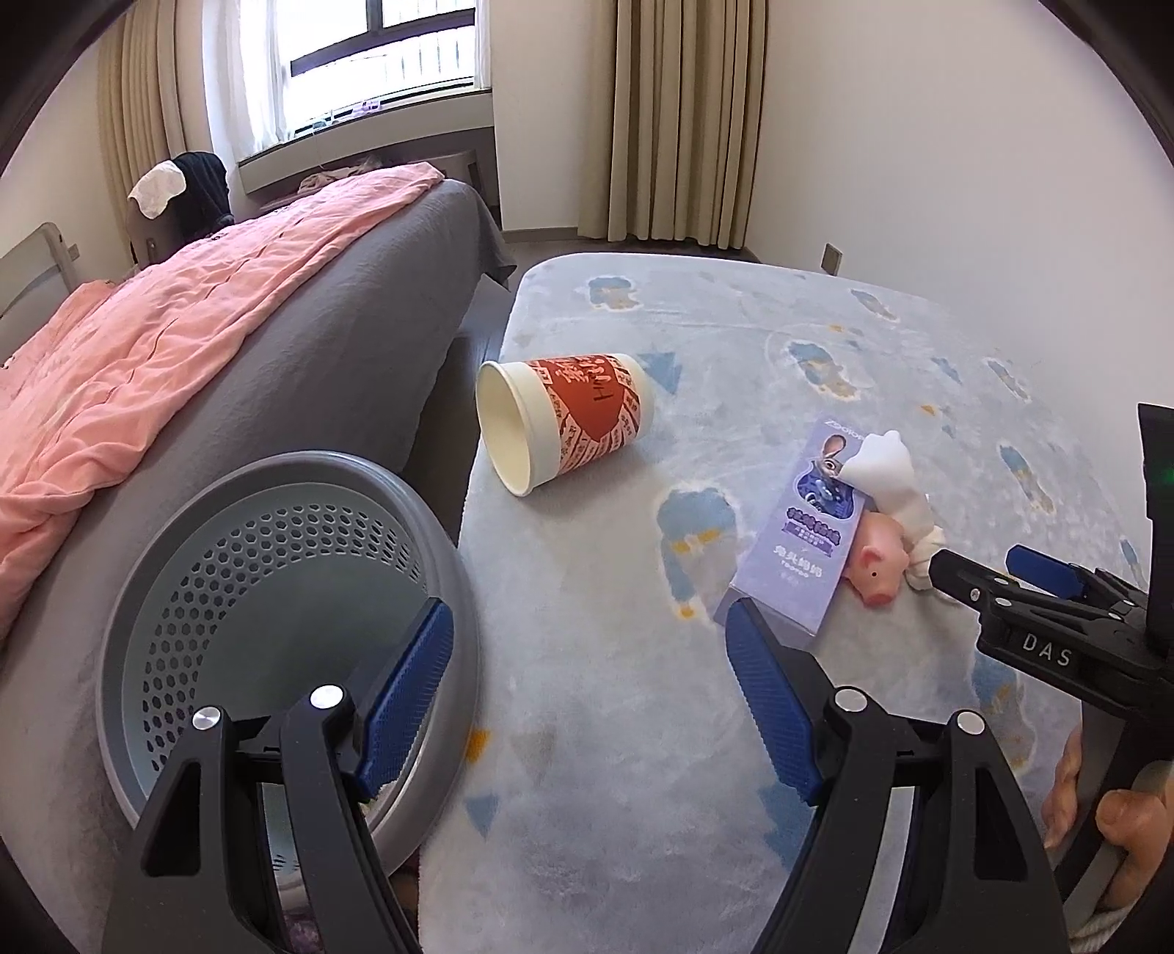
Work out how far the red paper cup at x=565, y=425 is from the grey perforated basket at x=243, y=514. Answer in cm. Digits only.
23.9
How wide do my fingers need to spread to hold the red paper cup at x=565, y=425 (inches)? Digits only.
2.4
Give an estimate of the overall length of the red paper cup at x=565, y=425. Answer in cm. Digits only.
9.9
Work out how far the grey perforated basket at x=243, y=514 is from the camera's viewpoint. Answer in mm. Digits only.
249
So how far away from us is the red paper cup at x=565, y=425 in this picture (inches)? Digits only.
8.3
